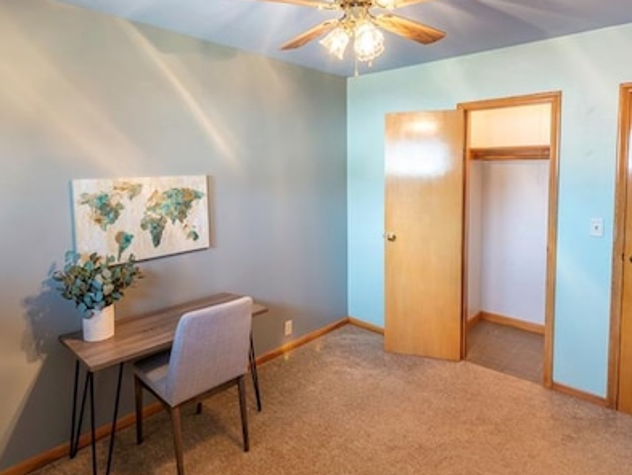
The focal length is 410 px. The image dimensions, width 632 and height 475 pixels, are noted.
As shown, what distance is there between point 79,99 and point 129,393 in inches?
67.4

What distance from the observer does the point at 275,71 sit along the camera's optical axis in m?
3.06

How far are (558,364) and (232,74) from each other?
2998 millimetres

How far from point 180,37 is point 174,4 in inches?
19.2

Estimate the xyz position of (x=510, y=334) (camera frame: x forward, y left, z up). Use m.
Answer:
(3.78, -1.79, -0.86)

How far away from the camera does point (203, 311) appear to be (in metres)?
1.99

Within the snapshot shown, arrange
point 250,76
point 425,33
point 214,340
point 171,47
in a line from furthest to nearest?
point 250,76 > point 171,47 > point 214,340 > point 425,33

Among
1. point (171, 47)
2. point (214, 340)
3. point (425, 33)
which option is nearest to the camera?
point (425, 33)

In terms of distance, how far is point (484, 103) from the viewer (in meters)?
2.86

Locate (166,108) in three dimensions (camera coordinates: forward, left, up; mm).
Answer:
(2497, 920, 807)

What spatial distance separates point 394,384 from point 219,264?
149 centimetres

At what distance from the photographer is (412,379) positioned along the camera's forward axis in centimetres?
303

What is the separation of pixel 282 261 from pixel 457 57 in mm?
2091

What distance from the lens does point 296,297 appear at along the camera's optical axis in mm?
3512

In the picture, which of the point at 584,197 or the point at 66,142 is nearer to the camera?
the point at 66,142

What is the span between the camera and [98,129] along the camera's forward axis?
2.24 m

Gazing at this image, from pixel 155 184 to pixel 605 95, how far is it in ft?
9.22

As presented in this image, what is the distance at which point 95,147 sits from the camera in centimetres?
224

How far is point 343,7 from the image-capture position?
142 cm

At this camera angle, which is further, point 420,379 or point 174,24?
point 420,379

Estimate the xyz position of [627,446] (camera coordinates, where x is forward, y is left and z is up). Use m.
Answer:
(2.27, -1.70, -1.12)

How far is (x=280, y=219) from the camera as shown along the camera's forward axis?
10.8 feet

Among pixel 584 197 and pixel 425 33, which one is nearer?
pixel 425 33
